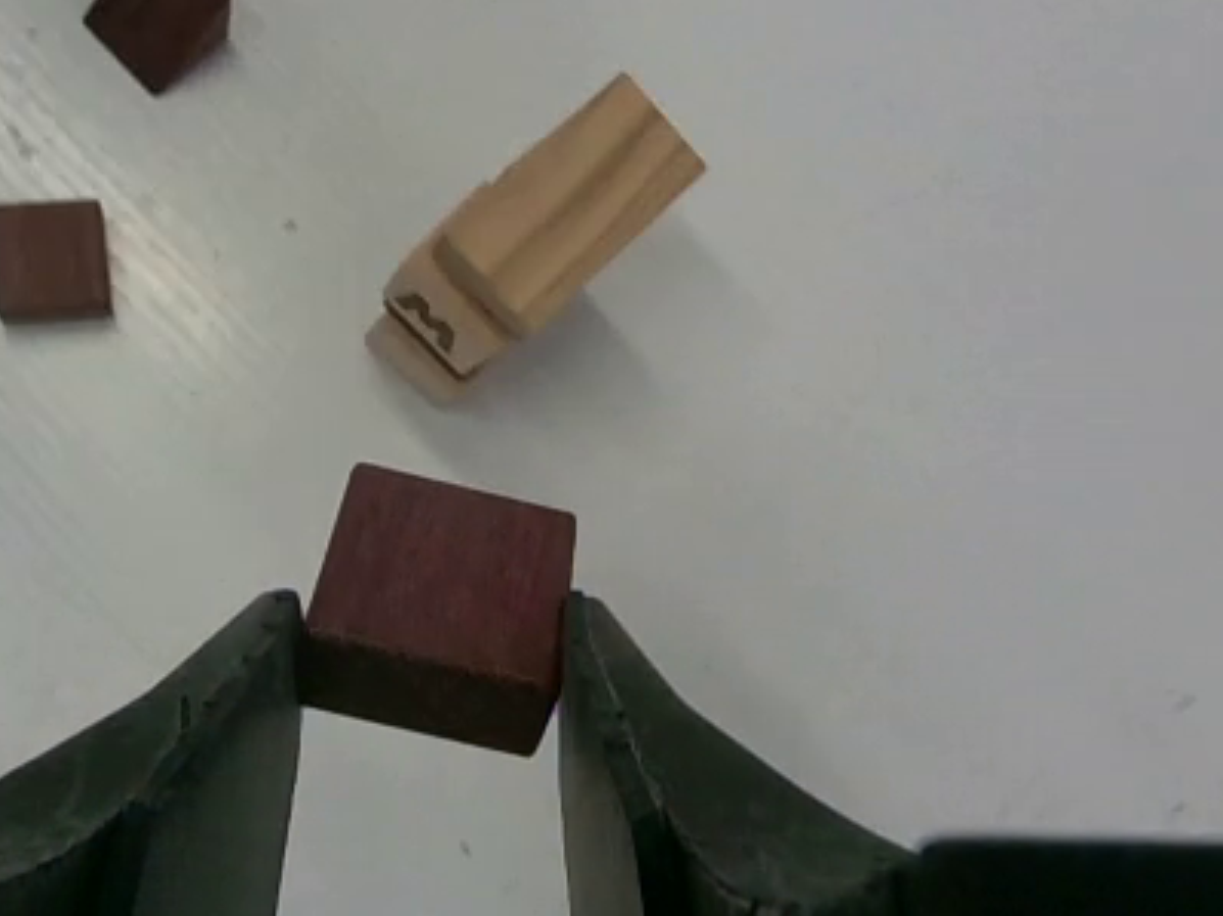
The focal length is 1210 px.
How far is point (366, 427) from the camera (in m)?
0.34
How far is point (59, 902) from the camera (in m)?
0.06
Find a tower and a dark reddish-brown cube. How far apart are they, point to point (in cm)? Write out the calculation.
Tower: pixel (537, 237), depth ≈ 26.8 cm
Dark reddish-brown cube: pixel (445, 605), depth ≈ 14.4 cm
Difference across the image ≈ 7.1 cm
Depth difference = 26.8 - 14.4 = 12.4 cm
Total distance = √(difference across the image² + depth difference²) = √(7.1² + 12.4²) = 14.3 cm
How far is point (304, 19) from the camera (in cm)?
35.0
